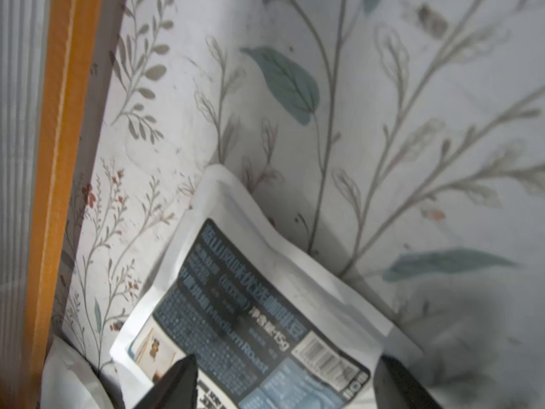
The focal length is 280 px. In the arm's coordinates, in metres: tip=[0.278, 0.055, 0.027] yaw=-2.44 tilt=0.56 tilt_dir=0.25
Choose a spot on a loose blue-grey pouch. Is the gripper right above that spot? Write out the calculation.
Loose blue-grey pouch: at (249, 315)
Going straight down, the gripper lands at: (305, 355)
Error right in the image ≈ -0.023 m
Error up in the image ≈ 0.009 m
Image right, in the arm's axes = (cos(yaw), sin(yaw)) = (cos(-2.44), sin(-2.44)) = (-0.764, -0.645)
Image up, in the arm's axes = (-sin(yaw), cos(yaw)) = (0.645, -0.764)
Move = error right × image right + error up × image up = -0.023 × (-0.764, -0.645) + 0.009 × (0.645, -0.764) = (0.023, 0.008) m
Goal = tip + move = (0.278, 0.055) + (0.023, 0.008) = (0.301, 0.063) m
Length of the move = √(0.023² + 0.008²) = 0.024 m
Lined up (within 0.02 m)? 0.024 ≥ 0.02, so no
